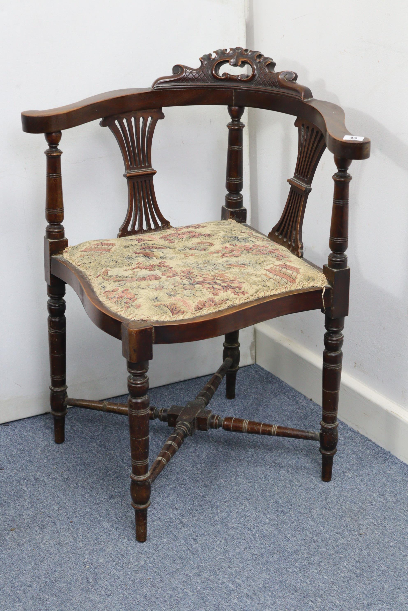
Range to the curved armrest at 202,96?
1.99 meters
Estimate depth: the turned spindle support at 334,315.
1.80 meters
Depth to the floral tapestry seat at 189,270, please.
1.78 meters
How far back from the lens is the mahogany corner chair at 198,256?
1.85 meters
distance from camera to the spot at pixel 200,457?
2.03 meters
